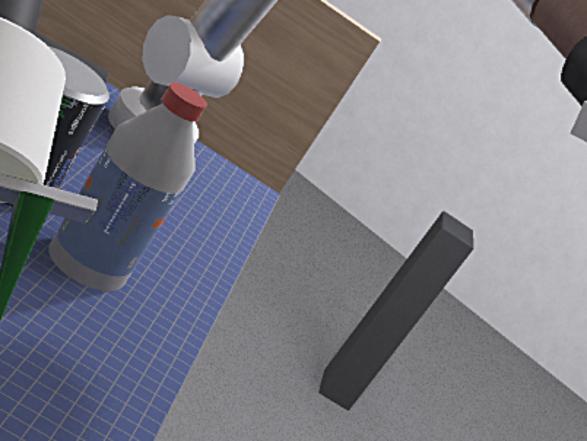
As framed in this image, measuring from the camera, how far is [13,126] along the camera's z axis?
43.8 centimetres

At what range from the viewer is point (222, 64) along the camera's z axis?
1024 millimetres

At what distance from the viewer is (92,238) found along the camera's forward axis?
2.516 feet

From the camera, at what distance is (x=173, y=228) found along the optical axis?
3.084 ft

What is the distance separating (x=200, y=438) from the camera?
7.559 feet

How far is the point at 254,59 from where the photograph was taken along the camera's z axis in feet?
4.698

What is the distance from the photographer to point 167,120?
2.446ft

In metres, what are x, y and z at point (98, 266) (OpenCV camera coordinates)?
(-0.145, 0.035, 0.775)

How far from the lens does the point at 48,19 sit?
1.458 m

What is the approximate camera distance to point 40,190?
0.462 m
